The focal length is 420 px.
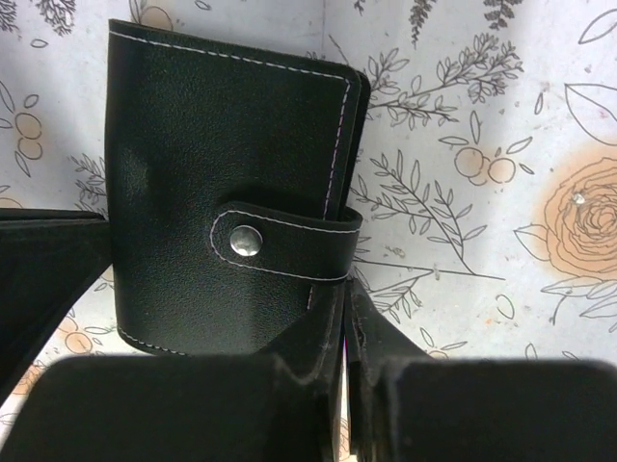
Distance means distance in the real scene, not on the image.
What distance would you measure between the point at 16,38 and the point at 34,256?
7.3 centimetres

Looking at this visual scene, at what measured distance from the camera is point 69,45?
14.0 cm

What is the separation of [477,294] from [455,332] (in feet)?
0.059

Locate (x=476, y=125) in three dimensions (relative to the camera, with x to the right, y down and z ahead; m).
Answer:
(0.051, -0.032, 0.123)

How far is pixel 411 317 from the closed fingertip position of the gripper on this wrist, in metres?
0.028

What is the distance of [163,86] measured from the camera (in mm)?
121

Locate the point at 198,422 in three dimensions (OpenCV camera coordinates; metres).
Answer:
(-0.008, 0.014, 0.032)

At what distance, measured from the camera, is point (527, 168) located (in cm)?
12.4

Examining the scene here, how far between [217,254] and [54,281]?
50 millimetres

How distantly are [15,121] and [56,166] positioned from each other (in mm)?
19

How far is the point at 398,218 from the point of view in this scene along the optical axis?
139mm

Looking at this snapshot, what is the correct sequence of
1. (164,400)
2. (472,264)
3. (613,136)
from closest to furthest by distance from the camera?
(164,400) → (613,136) → (472,264)

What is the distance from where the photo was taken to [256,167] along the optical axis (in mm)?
123

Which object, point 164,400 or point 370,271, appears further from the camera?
point 370,271

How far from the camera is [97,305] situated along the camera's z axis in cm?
17.8

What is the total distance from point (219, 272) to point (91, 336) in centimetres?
8.6

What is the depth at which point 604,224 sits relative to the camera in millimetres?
125

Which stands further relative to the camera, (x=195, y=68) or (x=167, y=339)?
(x=167, y=339)

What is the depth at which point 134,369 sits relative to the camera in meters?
0.035

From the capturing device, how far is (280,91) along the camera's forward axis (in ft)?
0.380

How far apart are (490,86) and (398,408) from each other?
0.372ft

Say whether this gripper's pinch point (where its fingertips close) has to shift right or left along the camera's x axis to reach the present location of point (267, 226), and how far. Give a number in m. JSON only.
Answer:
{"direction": "left", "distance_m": 0.025}

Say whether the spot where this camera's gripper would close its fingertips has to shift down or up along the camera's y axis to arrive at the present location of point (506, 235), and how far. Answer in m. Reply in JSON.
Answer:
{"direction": "up", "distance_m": 0.019}

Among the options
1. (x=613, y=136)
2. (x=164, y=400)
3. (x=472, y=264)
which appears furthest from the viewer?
(x=472, y=264)

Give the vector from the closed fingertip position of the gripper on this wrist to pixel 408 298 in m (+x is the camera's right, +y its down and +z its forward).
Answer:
(0.023, 0.005, 0.000)

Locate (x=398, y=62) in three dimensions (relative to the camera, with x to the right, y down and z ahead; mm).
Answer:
(27, -50, 121)

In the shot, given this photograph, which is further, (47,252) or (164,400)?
(47,252)
